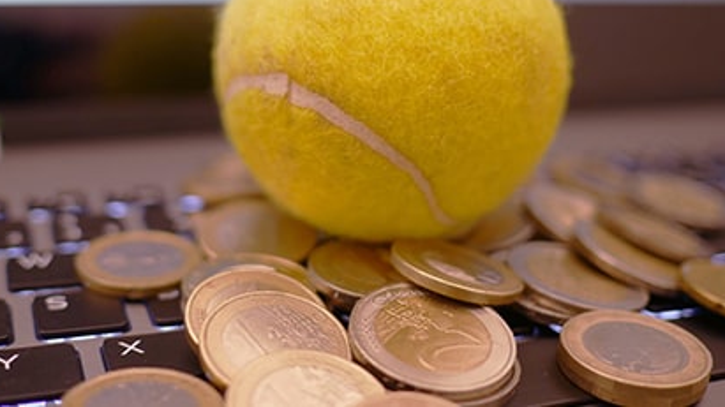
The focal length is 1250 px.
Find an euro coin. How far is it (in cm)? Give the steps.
Position in the image: (433, 342)
Edge pixels: (350, 318), (514, 367)
Size in pixels = sqrt((514 - 350)^2 + (367 - 318)^2) = 171 px
True size ≈ 2.6 cm
Distance = focal length * true size / size in pixels = 1250 * 2.6 / 171 = 19.0 cm
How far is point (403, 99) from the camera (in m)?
0.20
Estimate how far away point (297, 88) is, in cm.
20.3
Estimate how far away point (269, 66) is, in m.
0.20
